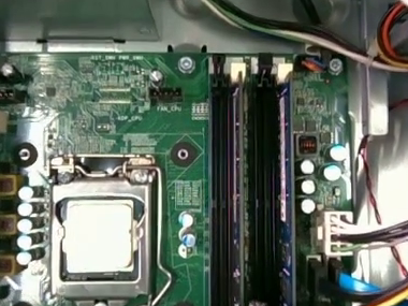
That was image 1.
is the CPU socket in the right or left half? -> Left.
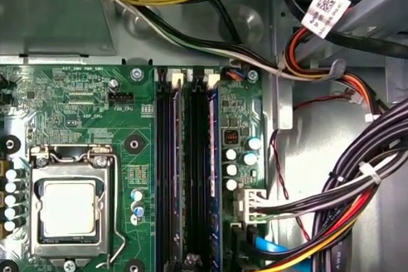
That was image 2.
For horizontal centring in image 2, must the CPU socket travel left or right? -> Right.
